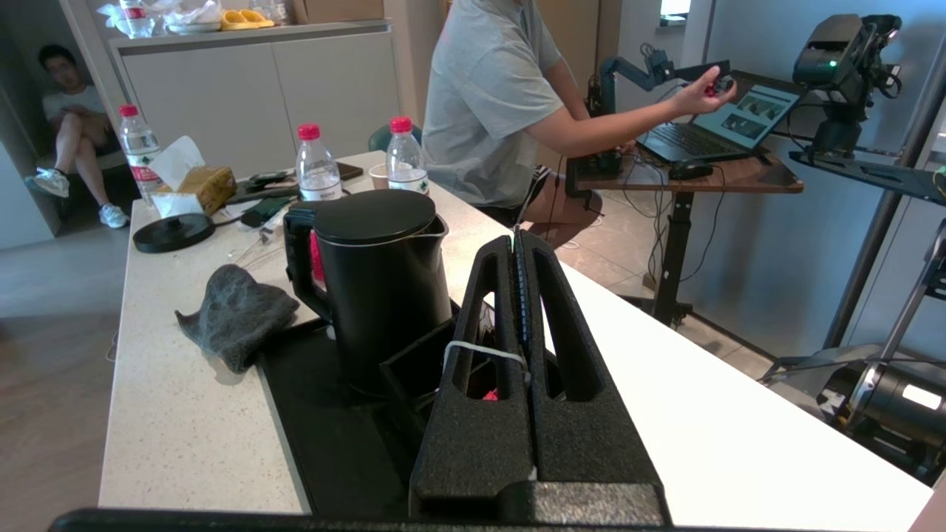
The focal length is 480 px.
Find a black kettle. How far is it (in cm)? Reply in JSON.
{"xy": [379, 227], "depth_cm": 43.1}
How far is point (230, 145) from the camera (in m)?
1.96
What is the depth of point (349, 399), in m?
0.51
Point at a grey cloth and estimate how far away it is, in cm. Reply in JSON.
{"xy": [247, 309], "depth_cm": 62.0}
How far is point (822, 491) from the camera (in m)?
0.38
